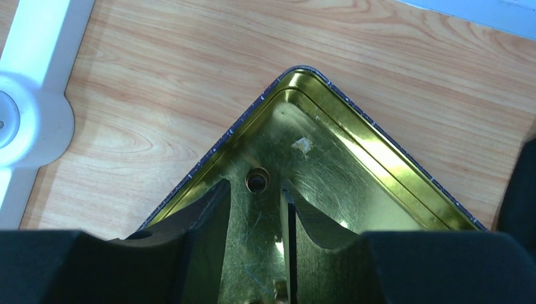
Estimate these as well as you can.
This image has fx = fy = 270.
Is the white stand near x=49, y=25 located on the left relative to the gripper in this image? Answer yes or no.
Yes.
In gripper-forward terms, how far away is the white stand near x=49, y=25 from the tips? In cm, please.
About 8.3 cm.
